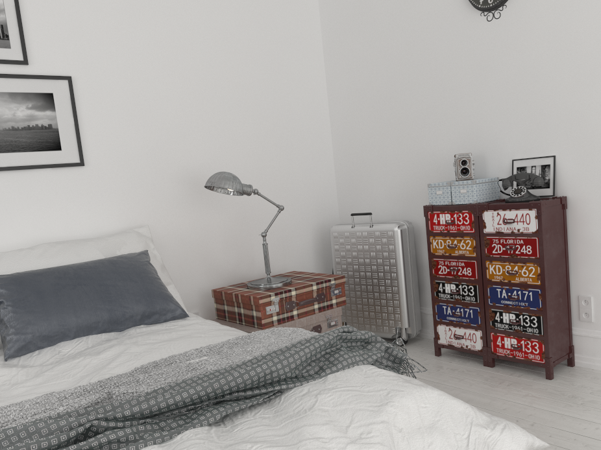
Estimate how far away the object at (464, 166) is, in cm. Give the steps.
Edges: (463, 153), (463, 180)
Actual span ≈ 15.7 cm
Span in the image = 180 - 153 = 27 px
Focal length ≈ 580 px
Depth = focal length * actual span / span in the image = 580 * 15.7 / 27 = 337.3 cm
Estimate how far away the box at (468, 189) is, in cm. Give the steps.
Edges: (428, 195), (499, 189)
Actual span ≈ 41.9 cm
Span in the image = sqrt((499 - 428)^2 + (195 - 189)^2) = 71 px
Depth = focal length * actual span / span in the image = 580 * 41.9 / 71 = 342.3 cm
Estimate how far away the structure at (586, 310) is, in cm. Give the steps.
Edges: (586, 295), (586, 321)
Actual span ≈ 14.0 cm
Span in the image = 321 - 295 = 26 px
Depth = focal length * actual span / span in the image = 580 * 14.0 / 26 = 312.3 cm
